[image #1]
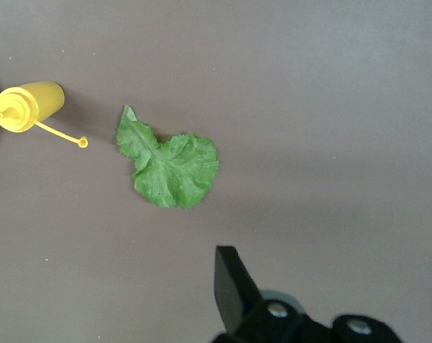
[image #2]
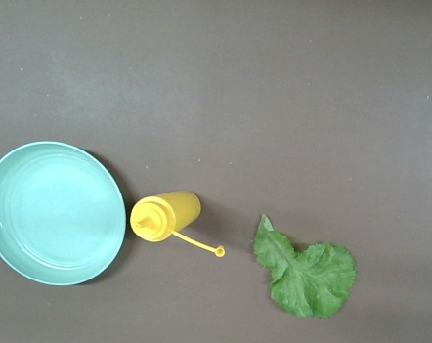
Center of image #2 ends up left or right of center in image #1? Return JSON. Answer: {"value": "left"}
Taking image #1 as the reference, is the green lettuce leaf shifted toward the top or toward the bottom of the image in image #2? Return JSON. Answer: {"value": "toward the bottom"}
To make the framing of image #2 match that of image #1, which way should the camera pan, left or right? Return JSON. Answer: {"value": "right"}
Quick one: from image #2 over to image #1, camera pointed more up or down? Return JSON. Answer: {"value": "down"}
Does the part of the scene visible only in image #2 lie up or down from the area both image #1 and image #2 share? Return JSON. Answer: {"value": "up"}
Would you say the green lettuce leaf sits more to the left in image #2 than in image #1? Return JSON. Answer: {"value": "no"}
